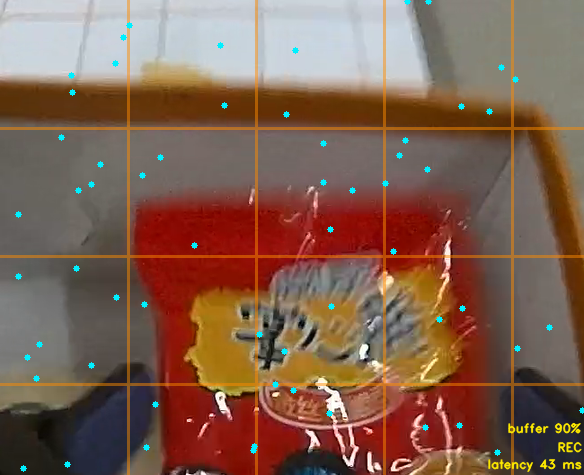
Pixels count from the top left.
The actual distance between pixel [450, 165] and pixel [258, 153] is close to 5.0 cm.
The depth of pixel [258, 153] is 16.7 cm.
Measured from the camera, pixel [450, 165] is 17.1 cm away.
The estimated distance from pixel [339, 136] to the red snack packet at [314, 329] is 4.9 cm.
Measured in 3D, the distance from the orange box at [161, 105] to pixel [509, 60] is 22.4 cm.
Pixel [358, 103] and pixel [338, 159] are 1.5 cm apart.
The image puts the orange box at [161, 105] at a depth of 16.4 cm.
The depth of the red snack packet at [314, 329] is 15.7 cm.
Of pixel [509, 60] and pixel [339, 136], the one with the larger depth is pixel [509, 60].
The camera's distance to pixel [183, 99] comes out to 16.3 cm.
